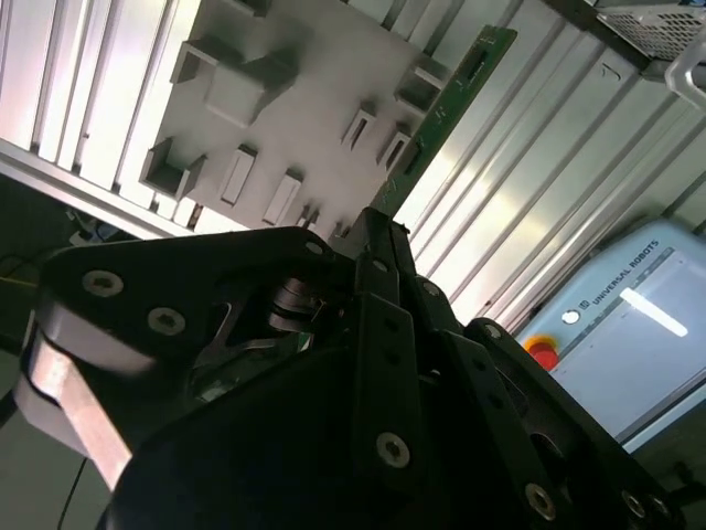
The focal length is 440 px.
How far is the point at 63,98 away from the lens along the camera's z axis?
38.9cm

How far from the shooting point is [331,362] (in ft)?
0.28

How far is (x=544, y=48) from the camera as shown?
0.35 m

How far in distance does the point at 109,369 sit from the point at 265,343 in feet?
0.13

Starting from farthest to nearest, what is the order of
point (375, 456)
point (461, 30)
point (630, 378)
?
point (630, 378), point (461, 30), point (375, 456)

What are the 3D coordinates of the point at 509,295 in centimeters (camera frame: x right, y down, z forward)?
(17.0, 3.6, 47.2)

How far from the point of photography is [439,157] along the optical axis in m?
0.40

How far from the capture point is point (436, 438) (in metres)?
0.08

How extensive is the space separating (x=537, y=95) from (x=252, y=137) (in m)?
0.25

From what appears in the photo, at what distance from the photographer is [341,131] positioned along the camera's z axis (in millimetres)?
386

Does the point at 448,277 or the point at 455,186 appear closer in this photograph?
the point at 455,186

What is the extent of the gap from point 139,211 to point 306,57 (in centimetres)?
22.8

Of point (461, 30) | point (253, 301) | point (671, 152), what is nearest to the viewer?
point (253, 301)

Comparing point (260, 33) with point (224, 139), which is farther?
point (224, 139)

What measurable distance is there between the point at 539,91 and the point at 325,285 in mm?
339

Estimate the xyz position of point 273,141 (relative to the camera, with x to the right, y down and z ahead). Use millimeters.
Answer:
(-70, -107, 392)

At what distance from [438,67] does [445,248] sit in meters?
0.17

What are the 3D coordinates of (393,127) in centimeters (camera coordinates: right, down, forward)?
(3.7, -11.7, 38.2)

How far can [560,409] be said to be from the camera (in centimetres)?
10.2

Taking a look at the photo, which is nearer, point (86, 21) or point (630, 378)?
point (86, 21)

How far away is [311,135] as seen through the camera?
1.275 ft

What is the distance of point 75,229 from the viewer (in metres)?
1.38

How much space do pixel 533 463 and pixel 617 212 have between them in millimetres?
422
